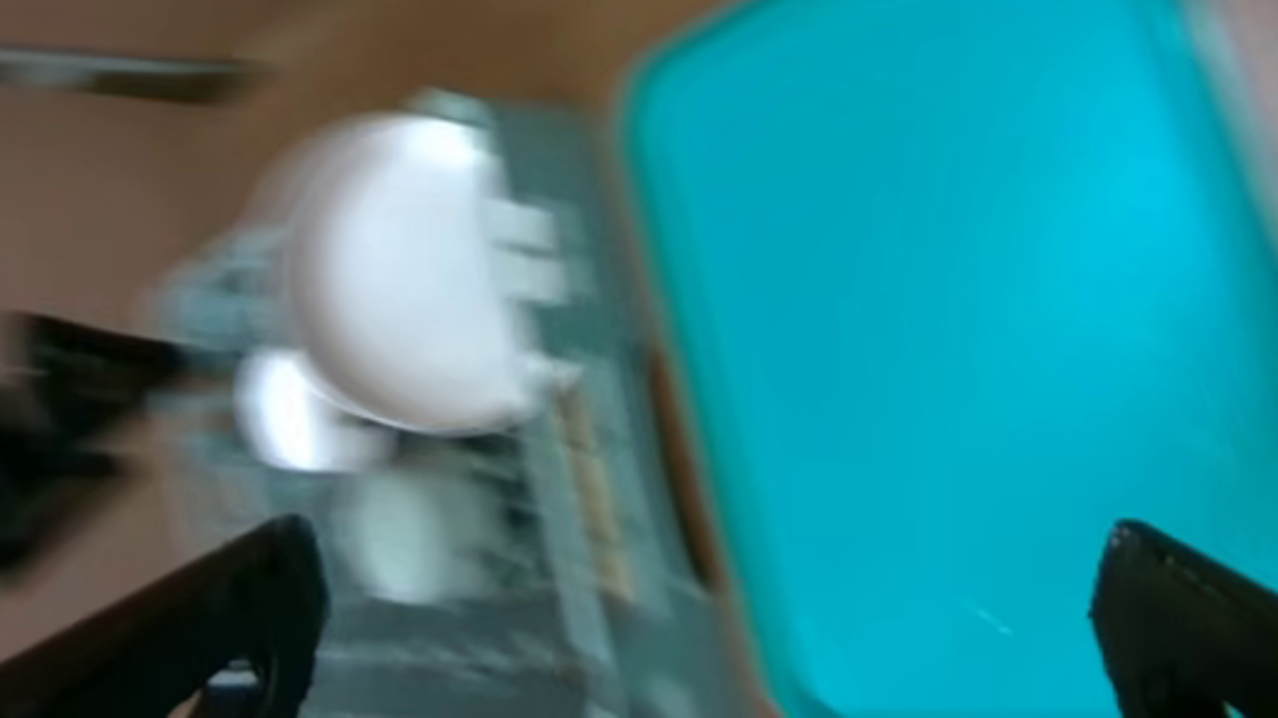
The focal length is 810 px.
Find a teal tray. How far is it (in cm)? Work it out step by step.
Pixel: (994, 333)
Edges: (693, 406), (1268, 234)
Span in the image = √((1268 - 693)² + (406 - 234)²) = 600 px
Physical span ≈ 31.4 cm
Depth = focal length · physical span / span in the image = 810 · 31.4 / 600 = 42.4 cm
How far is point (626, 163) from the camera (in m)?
0.542
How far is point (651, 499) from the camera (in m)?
0.500
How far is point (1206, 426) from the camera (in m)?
0.344
